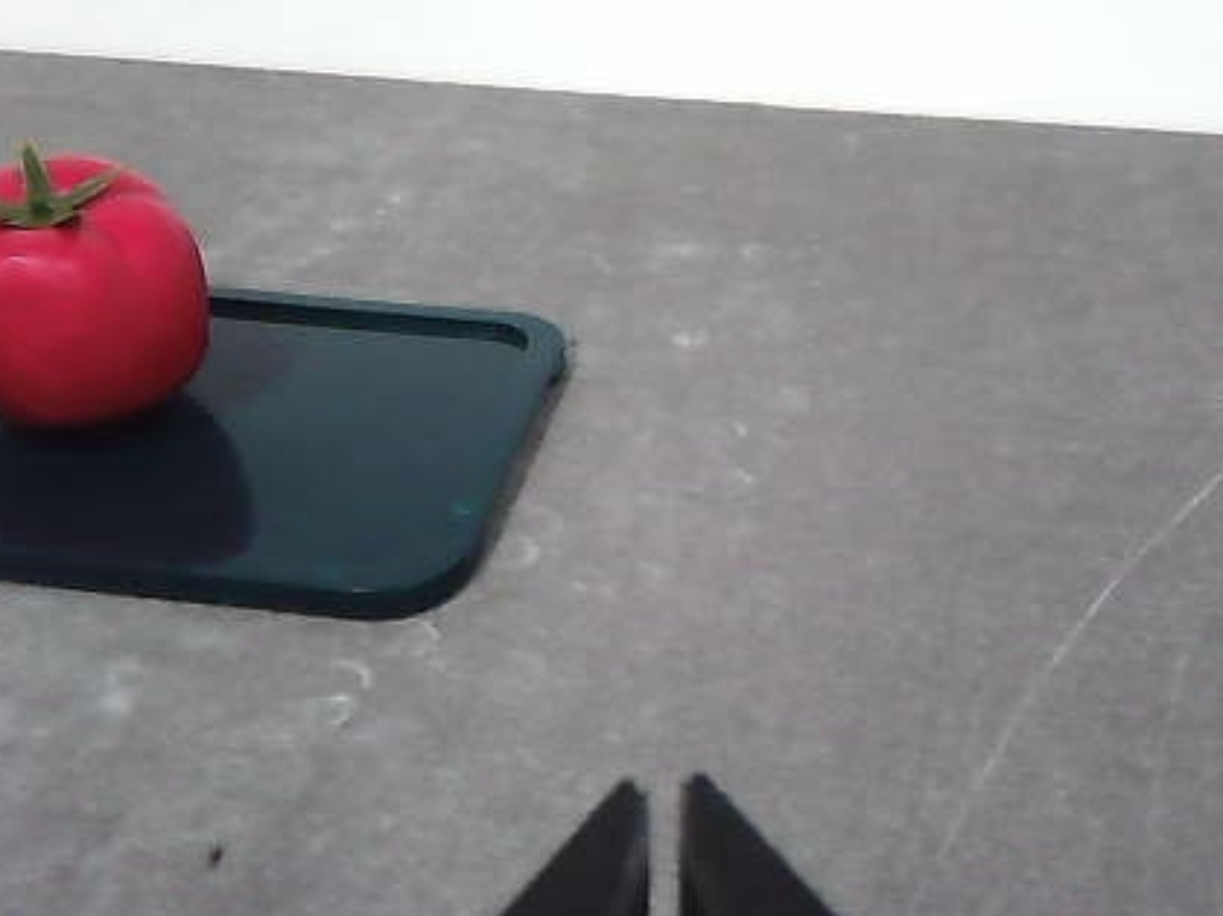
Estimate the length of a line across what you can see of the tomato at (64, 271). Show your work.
Physical size ≈ 8.0 cm
Endpoints: (64, 156), (64, 424)
Size in pixels = 424 - 156 = 268 px
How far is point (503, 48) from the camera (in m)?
0.692
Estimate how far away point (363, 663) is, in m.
0.314
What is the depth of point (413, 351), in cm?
43.8
